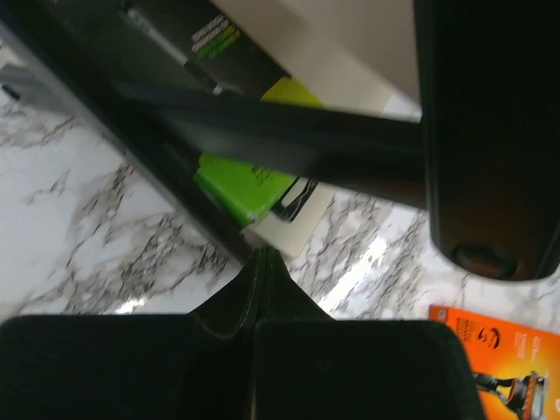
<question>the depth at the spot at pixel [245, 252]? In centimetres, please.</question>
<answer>approx. 20.8cm</answer>
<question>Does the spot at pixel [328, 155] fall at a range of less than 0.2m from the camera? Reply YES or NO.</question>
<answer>YES</answer>
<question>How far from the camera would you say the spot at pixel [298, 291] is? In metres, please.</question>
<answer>approx. 0.096m</answer>
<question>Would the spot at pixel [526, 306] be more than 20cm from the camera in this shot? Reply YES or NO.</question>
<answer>YES</answer>
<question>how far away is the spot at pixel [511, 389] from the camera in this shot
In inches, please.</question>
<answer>approx. 12.2in</answer>
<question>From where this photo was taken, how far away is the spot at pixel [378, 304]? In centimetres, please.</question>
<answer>approx. 30.7cm</answer>
